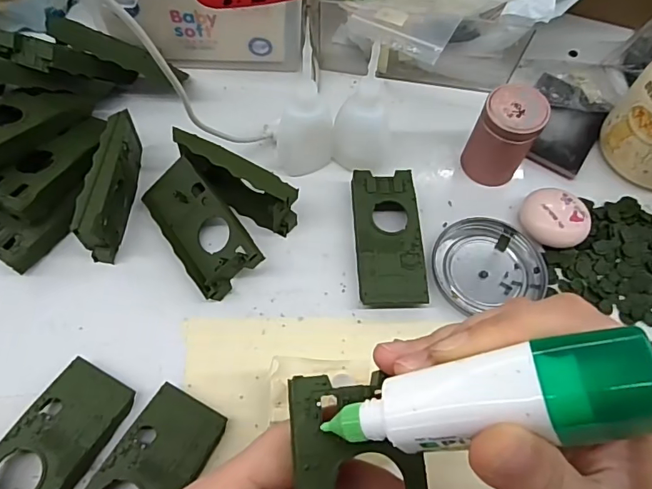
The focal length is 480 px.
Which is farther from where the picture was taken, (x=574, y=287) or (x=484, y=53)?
(x=484, y=53)

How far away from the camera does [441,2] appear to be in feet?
1.202

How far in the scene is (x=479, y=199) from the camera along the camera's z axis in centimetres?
38.2

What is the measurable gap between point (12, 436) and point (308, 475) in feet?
0.649

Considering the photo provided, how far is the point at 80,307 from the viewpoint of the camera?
0.323 metres

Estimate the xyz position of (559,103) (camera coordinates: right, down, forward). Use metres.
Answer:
(0.209, -0.127, 0.427)

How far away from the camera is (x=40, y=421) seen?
27.3 cm

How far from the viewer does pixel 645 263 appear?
353 mm

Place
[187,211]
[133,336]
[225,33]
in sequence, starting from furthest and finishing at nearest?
1. [225,33]
2. [187,211]
3. [133,336]

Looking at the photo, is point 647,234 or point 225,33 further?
point 225,33

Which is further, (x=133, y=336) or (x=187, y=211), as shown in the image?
(x=187, y=211)

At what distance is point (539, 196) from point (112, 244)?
313 millimetres

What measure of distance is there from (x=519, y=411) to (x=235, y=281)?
0.774 ft

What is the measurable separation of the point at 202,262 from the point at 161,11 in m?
0.219

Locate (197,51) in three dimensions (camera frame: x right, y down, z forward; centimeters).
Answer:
(-11.6, -17.5, 42.6)

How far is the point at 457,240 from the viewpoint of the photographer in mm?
358

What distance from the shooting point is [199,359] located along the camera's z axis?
0.309 metres

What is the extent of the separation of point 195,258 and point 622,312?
302mm

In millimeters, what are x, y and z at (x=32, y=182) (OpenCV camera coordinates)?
(-201, -43, 324)

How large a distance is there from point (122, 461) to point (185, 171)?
0.637 feet

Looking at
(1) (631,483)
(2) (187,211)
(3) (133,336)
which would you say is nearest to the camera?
(1) (631,483)

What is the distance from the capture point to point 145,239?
1.158 feet

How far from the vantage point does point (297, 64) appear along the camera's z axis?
1.432ft
